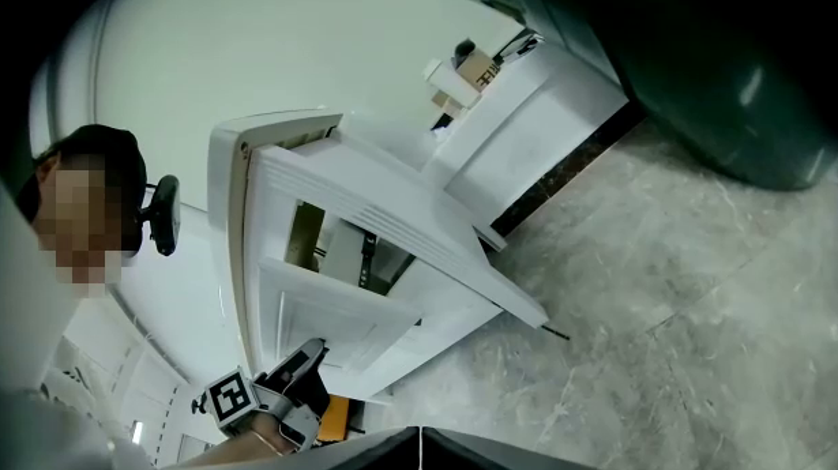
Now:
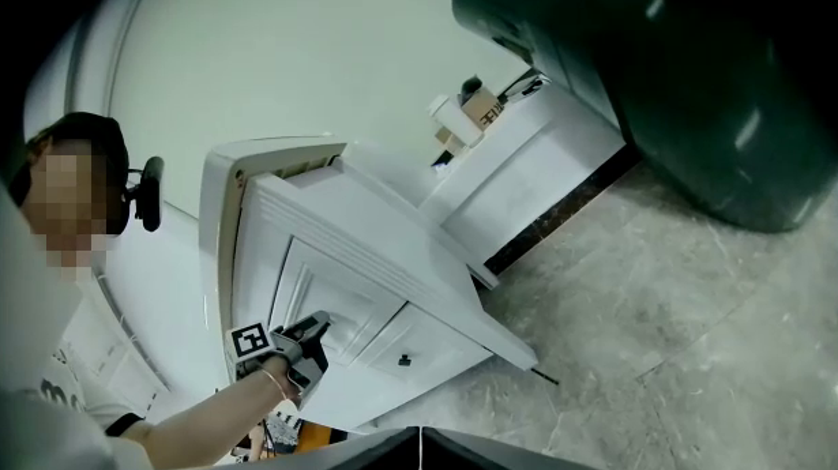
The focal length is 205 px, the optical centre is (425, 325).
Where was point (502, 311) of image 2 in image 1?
[510, 271]
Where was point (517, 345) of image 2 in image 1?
[527, 302]
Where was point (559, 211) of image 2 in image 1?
[564, 169]
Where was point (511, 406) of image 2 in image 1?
[523, 364]
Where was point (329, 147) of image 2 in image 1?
[326, 118]
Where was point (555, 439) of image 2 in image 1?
[567, 394]
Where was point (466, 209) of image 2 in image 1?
[469, 170]
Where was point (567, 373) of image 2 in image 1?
[578, 329]
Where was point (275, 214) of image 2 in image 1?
[282, 181]
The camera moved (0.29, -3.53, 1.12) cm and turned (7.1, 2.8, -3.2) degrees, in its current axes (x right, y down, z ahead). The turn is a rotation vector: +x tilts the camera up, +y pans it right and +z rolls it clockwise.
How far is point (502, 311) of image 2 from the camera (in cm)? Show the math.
In image 1: (510, 271)
Lens distortion: small
With the camera's turn undone = (510, 271) rotated by (-7.1, -2.8, 3.2) degrees = (499, 302)
Disparity in y = 302 - 311 = -9 px, too small to triangulate
Estimated depth ~ 72.8 cm
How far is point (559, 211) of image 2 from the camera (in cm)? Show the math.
In image 1: (564, 169)
Lens distortion: too large to triangulate
Estimated depth ~ 61.2 cm
